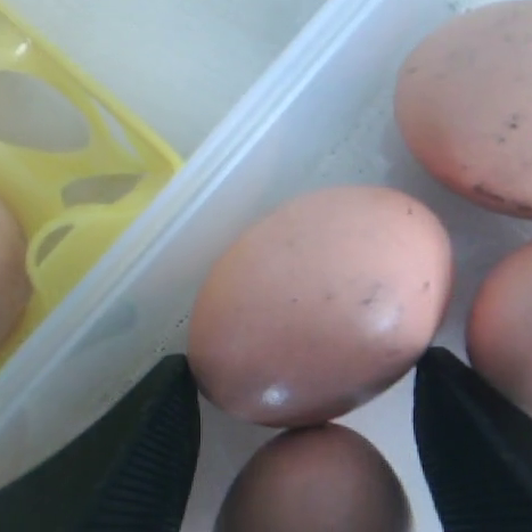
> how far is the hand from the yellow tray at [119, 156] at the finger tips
70 mm
